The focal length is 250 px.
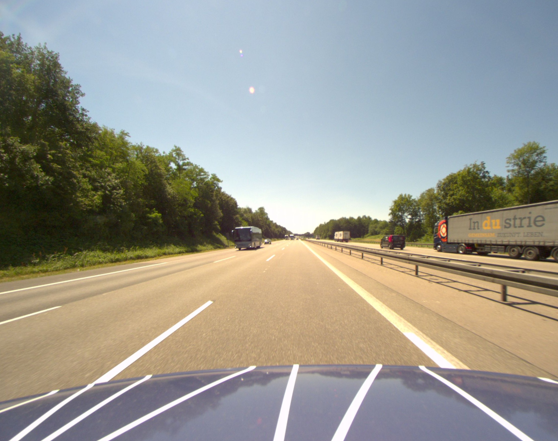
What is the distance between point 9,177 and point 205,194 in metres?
34.0

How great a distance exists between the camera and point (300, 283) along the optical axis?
28.3 feet

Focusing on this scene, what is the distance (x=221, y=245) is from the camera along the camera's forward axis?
155ft

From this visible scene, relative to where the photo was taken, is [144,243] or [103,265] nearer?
[103,265]

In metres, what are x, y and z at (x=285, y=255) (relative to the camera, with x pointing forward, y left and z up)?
(22.55, -0.66, -3.34)

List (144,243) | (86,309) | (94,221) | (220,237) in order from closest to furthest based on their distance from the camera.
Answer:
(86,309)
(94,221)
(144,243)
(220,237)

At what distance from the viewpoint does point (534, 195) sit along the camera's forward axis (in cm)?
4316

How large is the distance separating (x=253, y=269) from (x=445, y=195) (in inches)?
2776

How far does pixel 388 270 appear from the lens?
11302mm

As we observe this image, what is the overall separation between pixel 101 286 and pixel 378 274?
11.2 meters

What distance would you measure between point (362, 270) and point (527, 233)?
48.1 ft

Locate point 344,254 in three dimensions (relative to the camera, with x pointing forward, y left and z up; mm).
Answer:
(22024, -6070, -3188)

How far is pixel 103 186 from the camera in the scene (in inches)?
976

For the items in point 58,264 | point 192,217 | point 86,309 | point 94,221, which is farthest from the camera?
point 192,217

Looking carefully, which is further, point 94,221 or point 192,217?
point 192,217

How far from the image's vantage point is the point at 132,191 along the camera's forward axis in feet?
94.9

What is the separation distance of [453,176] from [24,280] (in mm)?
80698

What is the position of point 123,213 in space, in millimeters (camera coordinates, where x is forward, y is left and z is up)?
(26583, 15850, 549)

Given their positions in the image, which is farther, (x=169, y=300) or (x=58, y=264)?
(x=58, y=264)

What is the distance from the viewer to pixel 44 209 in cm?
2132

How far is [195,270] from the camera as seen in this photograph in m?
13.8

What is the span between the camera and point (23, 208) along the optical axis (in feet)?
57.8

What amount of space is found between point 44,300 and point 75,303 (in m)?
1.38
